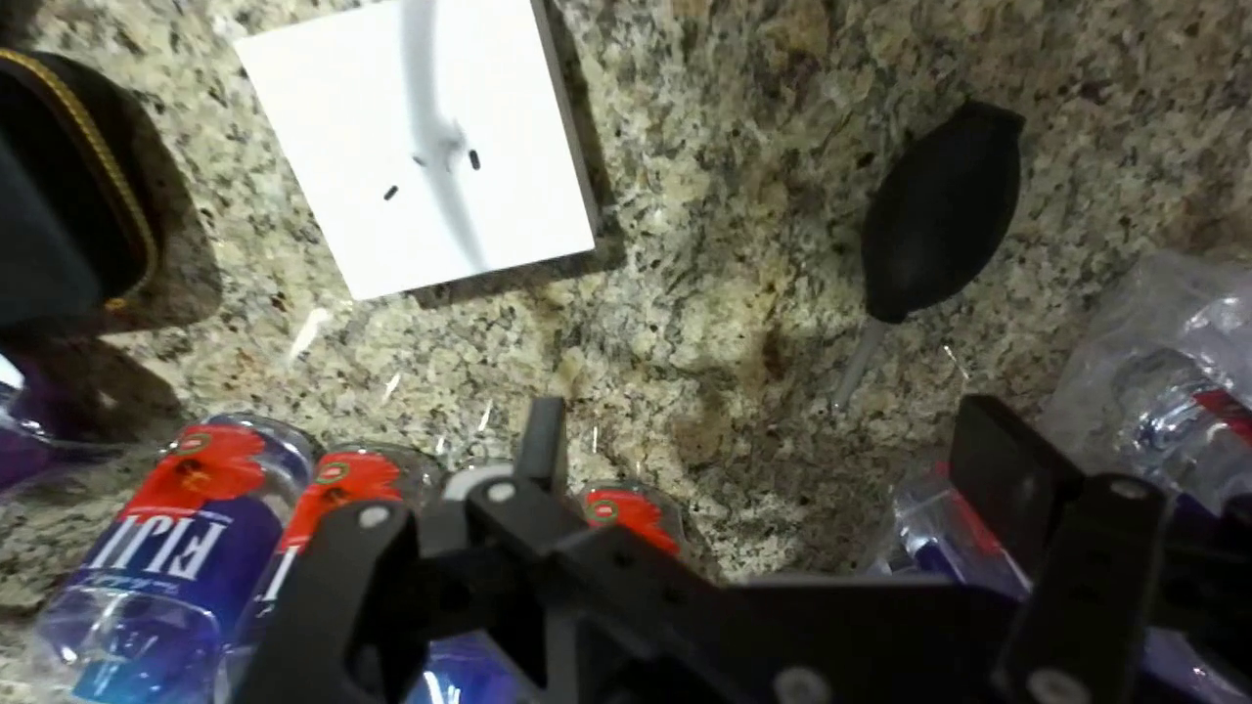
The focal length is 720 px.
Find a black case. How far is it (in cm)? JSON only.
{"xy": [58, 196], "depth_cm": 25.7}
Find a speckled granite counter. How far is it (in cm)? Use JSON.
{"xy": [705, 225], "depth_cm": 32.3}
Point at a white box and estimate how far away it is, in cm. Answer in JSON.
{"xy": [421, 147], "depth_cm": 25.6}
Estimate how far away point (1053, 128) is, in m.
0.305
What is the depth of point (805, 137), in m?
0.304
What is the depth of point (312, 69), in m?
0.243
